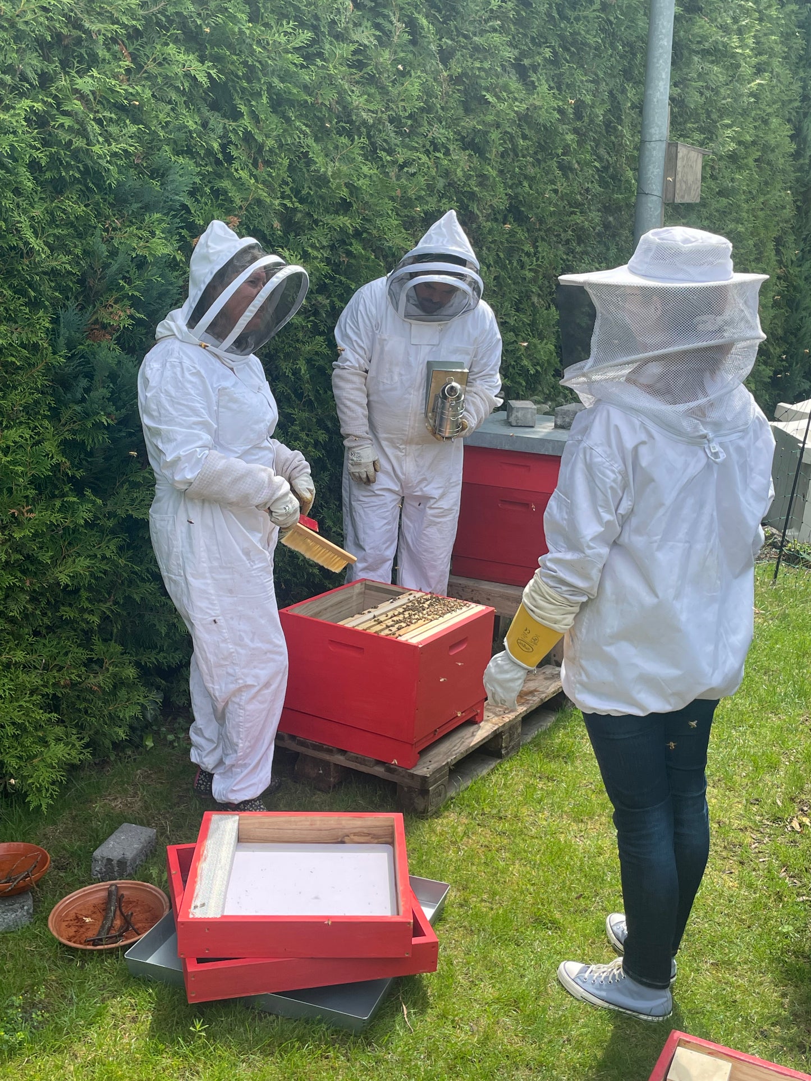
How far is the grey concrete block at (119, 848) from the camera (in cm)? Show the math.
Edges: (147, 827), (99, 880)
Actual size ~ 24.0 cm
Size in the image = sqrt((147 - 99)**2 + (880 - 827)**2) = 72 px
Focal length ~ 930 px
Depth = focal length * actual size / size in the image = 930 * 24.0 / 72 = 310.0 cm
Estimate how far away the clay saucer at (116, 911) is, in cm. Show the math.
Edges: (48, 922), (168, 909)
Actual size ~ 37.6 cm
Size in the image = sqrt((168 - 48)**2 + (922 - 909)**2) = 121 px
Depth = focal length * actual size / size in the image = 930 * 37.6 / 121 = 289.0 cm
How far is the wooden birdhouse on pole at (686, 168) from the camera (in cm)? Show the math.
Edges: (682, 143), (682, 203)
Actual size ~ 37.8 cm
Size in the image = 203 - 143 = 60 px
Depth = focal length * actual size / size in the image = 930 * 37.8 / 60 = 585.9 cm
